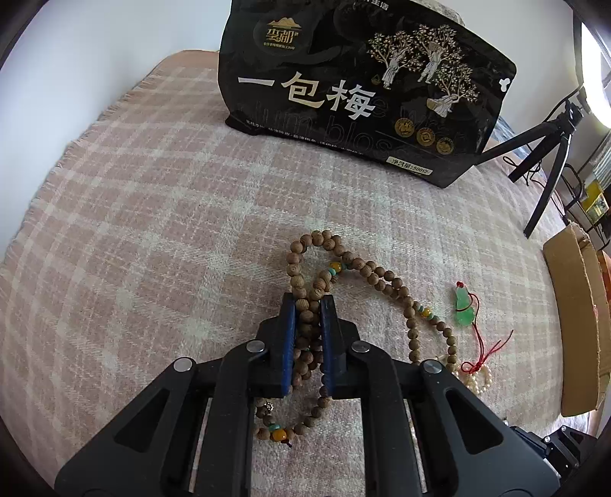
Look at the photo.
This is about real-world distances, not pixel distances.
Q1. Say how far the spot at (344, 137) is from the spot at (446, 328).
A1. Approximately 16.6 cm.

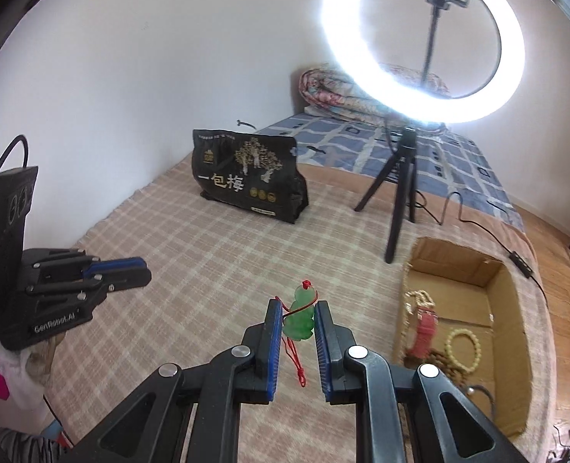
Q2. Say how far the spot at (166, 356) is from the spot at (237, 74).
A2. Approximately 85.2 cm.

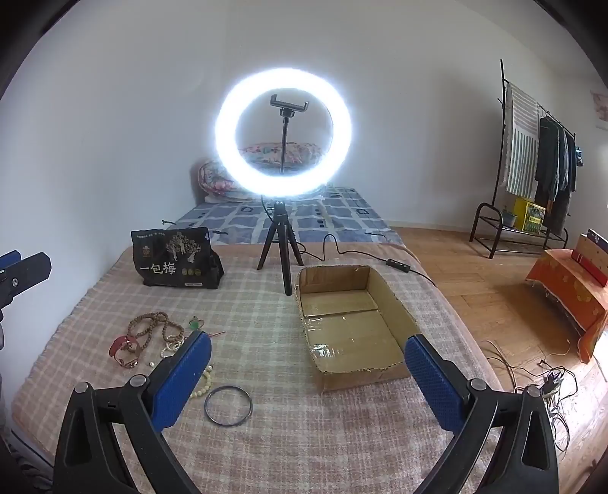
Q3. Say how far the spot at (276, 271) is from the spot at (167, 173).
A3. Approximately 78.7 cm.

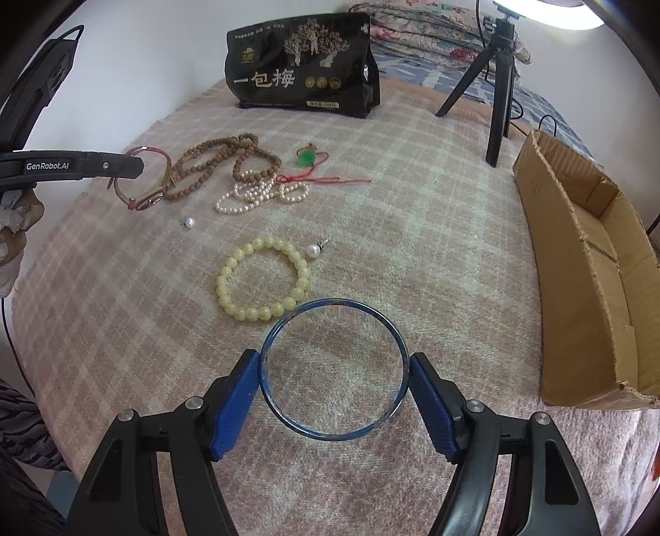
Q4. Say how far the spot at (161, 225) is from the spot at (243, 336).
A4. Approximately 14.5 cm.

